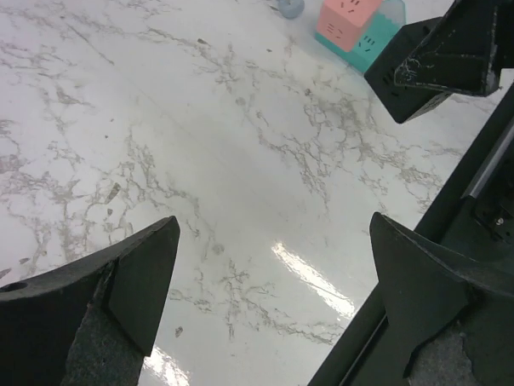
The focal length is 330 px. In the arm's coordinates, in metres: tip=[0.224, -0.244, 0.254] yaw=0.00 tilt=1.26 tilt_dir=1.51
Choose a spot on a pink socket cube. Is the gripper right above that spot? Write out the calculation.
Pink socket cube: at (351, 6)
Where the gripper would land: (241, 278)
Offset right in the image ≈ 0.120 m
Offset up in the image ≈ 0.318 m
Image right, in the arm's axes = (cos(yaw), sin(yaw)) = (cos(0.00), sin(0.00)) = (1.000, 0.000)
Image up, in the arm's axes = (-sin(yaw), cos(yaw)) = (0.000, 1.000)
Move = offset right * image right + offset up * image up = 0.120 * (1.000, 0.000) + 0.318 * (0.000, 1.000) = (0.120, 0.318) m
New position = tip + move = (0.224, -0.244) + (0.120, 0.318) = (0.344, 0.074) m
Distance to move = sqrt(0.120^2 + 0.318^2) = 0.340 m
Lined up (within 0.02 m)? 0.340 >= 0.02, so no
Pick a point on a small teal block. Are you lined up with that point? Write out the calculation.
Small teal block: at (383, 28)
Where the gripper would land: (241, 278)
Offset right in the image ≈ 0.189 m
Offset up in the image ≈ 0.342 m
Image right, in the arm's axes = (cos(yaw), sin(yaw)) = (cos(0.00), sin(0.00)) = (1.000, 0.000)
Image up, in the arm's axes = (-sin(yaw), cos(yaw)) = (0.000, 1.000)
Move = offset right * image right + offset up * image up = 0.189 * (1.000, 0.000) + 0.342 * (0.000, 1.000) = (0.189, 0.342) m
New position = tip + move = (0.224, -0.244) + (0.189, 0.342) = (0.413, 0.098) m
Distance to move = sqrt(0.189^2 + 0.342^2) = 0.391 m
Lined up (within 0.02 m)? 0.391 >= 0.02, so no
